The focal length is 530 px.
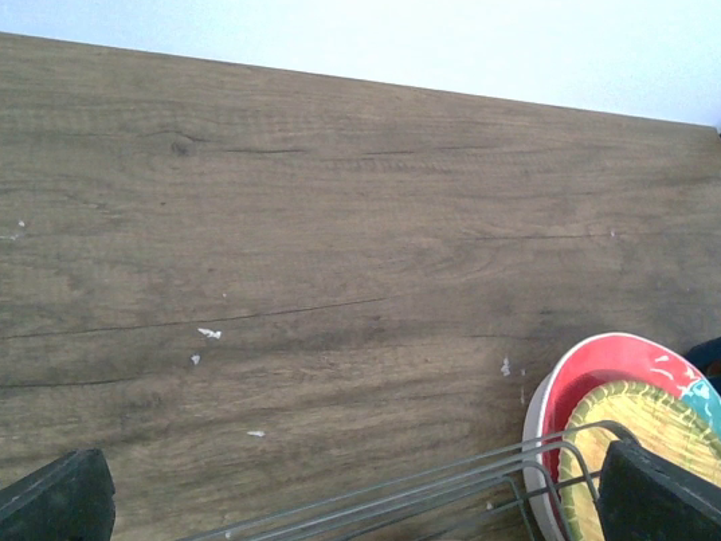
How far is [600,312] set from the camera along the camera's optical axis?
495 mm

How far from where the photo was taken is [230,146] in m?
0.409

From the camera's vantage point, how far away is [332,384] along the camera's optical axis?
35.8 centimetres

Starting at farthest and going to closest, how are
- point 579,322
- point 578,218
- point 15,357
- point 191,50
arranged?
1. point 578,218
2. point 579,322
3. point 191,50
4. point 15,357

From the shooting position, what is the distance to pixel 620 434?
39.0 centimetres

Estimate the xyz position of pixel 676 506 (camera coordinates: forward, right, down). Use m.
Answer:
(0.072, 0.044, 0.033)

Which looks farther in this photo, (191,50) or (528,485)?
(191,50)

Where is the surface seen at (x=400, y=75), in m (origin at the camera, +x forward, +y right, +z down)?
(0.512, 0.039, -0.187)

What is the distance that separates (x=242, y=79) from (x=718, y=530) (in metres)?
0.449

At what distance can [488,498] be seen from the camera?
367 mm

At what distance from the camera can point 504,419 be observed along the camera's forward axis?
1.318 feet

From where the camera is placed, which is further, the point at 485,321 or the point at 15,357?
the point at 485,321

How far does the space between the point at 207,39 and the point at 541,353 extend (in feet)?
1.234

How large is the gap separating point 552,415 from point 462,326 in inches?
3.72

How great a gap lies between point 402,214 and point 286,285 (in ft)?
0.419

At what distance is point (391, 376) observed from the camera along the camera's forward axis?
379 mm

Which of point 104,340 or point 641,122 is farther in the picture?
point 641,122

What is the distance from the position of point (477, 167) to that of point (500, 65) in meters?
0.110

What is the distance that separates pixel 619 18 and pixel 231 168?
398 millimetres

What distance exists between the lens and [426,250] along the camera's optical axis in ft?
1.453

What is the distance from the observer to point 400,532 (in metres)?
0.333

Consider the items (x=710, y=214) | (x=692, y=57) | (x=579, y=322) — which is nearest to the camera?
(x=579, y=322)

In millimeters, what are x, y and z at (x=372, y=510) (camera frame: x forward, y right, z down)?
(332, 8, 154)
